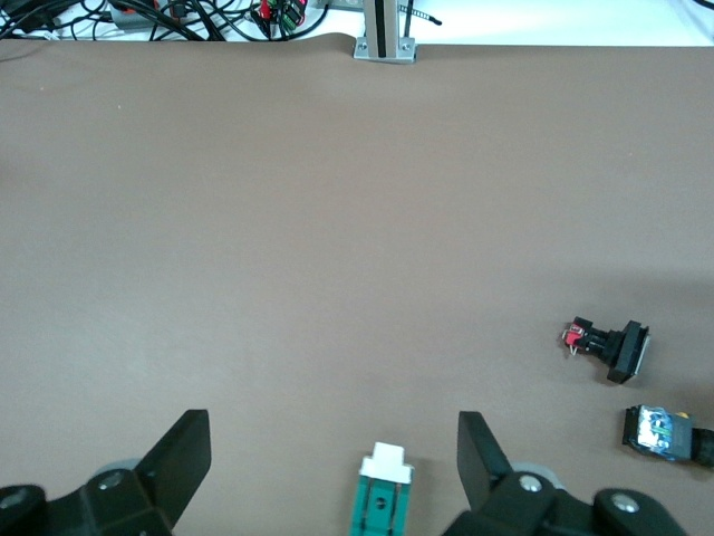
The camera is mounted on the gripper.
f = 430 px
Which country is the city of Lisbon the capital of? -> Portugal
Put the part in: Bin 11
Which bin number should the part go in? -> Bin 11
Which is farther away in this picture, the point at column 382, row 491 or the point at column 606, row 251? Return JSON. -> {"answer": "point at column 606, row 251"}
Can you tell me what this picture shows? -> A brownish-grey surface seen from above with a few small parts on it, two black gripper fingers at the bottom edge and a tangle of black cables at the top.
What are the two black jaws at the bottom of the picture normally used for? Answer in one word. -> Gripping
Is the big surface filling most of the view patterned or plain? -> Plain, with no pattern
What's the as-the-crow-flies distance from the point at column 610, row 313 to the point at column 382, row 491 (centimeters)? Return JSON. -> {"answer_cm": 27.5}
